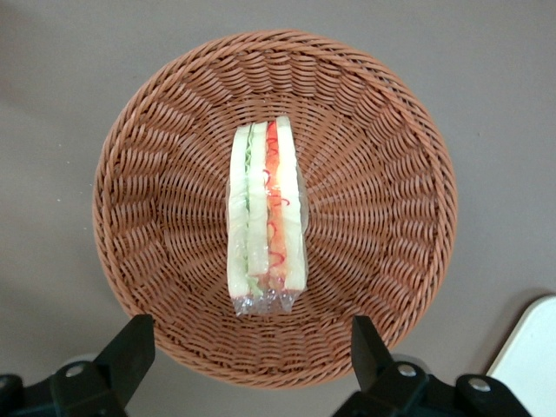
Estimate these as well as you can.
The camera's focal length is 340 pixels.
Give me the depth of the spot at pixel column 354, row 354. ~0.141 m
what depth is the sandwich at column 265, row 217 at ~0.219 m
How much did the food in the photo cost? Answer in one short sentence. The photo can't tell me what it cost, as no price is visible.
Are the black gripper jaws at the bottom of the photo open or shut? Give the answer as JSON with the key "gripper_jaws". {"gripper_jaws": "open"}
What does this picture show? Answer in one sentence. A sandwich in clear plastic wrapping lies in a round brown woven basket on a grey surface, with two black gripper jaws at the bottom and part of a white object at the right edge.
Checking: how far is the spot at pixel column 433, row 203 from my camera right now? ~0.268 m
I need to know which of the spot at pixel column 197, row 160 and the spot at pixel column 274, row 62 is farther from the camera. the spot at pixel column 197, row 160
